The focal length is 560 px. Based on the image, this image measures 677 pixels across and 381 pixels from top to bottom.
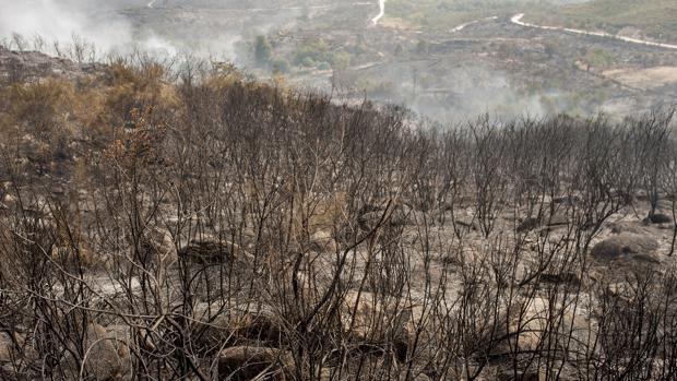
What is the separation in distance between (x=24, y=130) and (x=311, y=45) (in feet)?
130

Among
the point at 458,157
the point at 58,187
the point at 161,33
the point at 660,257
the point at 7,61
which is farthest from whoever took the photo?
the point at 161,33

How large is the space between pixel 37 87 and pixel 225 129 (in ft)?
17.2

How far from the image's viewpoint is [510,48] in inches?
1879

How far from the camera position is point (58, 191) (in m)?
12.0

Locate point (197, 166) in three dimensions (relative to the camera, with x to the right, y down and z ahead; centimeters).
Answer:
(-292, -50, 1159)

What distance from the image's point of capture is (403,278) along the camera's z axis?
4.69 metres

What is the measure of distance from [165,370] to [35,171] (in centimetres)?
971

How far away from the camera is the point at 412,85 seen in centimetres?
4056

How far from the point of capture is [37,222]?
489 cm

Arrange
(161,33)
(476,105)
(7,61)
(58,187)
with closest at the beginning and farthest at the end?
(58,187) < (7,61) < (476,105) < (161,33)

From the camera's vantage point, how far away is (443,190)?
1211cm

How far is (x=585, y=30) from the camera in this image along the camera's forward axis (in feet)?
177

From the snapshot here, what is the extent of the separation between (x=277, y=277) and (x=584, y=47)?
50756mm

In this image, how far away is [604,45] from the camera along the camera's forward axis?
48.4 metres

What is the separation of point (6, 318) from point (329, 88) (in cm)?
3416

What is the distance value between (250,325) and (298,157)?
109 inches

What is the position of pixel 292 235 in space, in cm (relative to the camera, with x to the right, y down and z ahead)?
(-39, 38, 474)

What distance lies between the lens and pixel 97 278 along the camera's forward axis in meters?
7.73

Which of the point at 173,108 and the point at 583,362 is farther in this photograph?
the point at 173,108

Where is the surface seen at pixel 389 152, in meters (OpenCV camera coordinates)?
(1.32, -0.99, 14.60)

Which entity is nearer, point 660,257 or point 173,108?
point 660,257

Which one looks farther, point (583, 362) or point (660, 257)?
point (660, 257)
